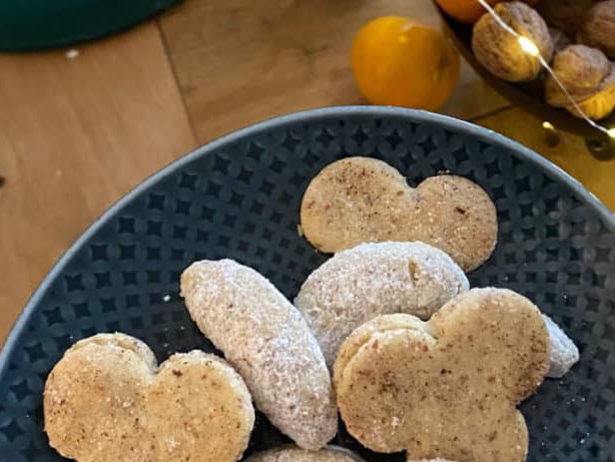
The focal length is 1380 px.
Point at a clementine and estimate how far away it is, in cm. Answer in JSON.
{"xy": [404, 63], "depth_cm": 68.7}
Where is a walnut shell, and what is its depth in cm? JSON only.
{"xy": [585, 82], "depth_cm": 63.9}
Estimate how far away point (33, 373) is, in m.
0.574
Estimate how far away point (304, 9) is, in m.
0.751
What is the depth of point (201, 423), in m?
0.550
